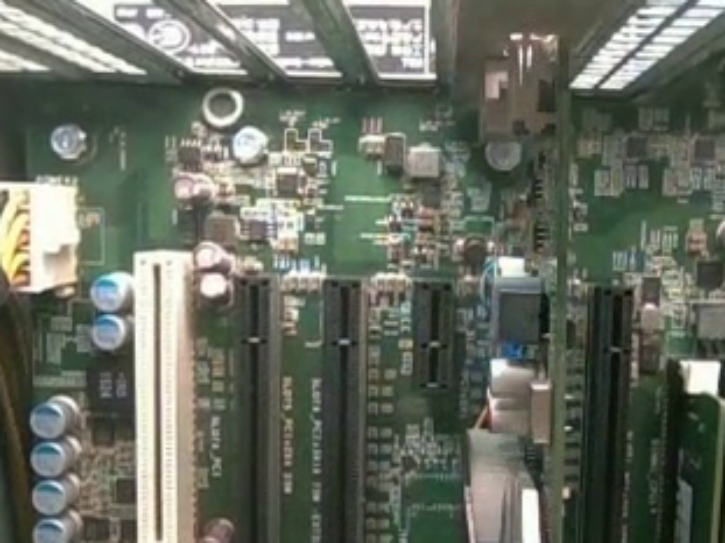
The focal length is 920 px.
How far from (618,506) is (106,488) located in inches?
4.82

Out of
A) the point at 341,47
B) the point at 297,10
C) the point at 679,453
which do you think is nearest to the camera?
the point at 297,10

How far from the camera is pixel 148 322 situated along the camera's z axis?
21.0 cm

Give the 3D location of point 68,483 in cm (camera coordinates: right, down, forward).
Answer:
(-6.9, 5.0, 22.1)

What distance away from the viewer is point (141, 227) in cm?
22.1

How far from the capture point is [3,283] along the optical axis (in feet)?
0.609

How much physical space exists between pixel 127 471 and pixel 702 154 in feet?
0.509

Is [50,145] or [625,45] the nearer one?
[625,45]

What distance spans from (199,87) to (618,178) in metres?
0.099

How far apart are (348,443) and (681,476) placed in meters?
0.078

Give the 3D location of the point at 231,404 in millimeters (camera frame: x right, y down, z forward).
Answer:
(-31, 32, 221)

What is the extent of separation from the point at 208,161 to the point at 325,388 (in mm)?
59

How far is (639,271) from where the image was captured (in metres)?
0.211

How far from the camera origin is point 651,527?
21.2cm

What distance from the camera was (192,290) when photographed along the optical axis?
0.709ft

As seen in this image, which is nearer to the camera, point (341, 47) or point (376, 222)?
point (341, 47)

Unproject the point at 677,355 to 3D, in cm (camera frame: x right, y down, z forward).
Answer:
(7.4, 2.0, 21.0)

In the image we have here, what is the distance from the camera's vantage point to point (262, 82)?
0.215 m

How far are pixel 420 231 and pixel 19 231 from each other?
8.6 cm

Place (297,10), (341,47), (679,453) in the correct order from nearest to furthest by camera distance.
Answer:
1. (297,10)
2. (341,47)
3. (679,453)

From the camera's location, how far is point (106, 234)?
22.1 cm

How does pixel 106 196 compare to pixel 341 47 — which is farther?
pixel 106 196

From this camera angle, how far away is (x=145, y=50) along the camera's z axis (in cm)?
18.4
